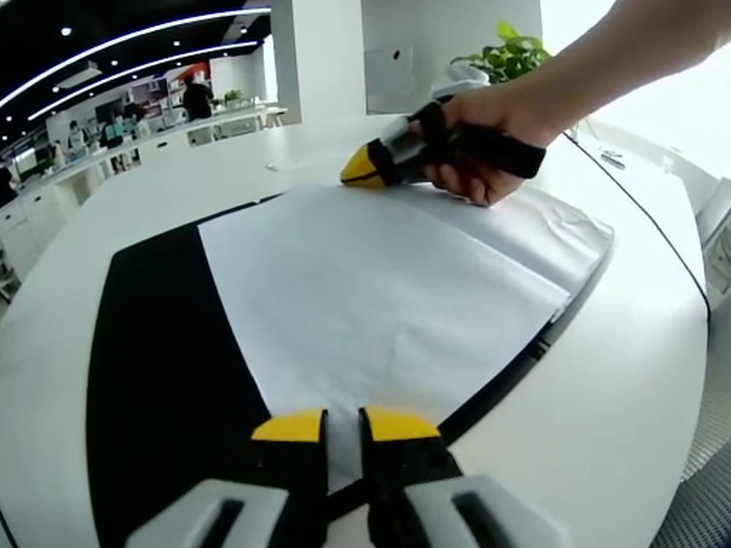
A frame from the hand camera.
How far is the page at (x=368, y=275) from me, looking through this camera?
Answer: The camera is 200 millimetres from the page at (x=368, y=275).
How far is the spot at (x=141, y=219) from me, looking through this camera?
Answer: The camera is 328 millimetres from the spot at (x=141, y=219).
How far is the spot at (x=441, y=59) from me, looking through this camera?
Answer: The camera is 2421 millimetres from the spot at (x=441, y=59).
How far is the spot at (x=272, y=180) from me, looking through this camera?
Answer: The camera is 405 millimetres from the spot at (x=272, y=180).
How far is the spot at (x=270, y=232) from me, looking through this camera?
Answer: The camera is 262 millimetres from the spot at (x=270, y=232).
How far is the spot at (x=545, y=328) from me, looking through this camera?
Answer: The camera is 155 millimetres from the spot at (x=545, y=328).
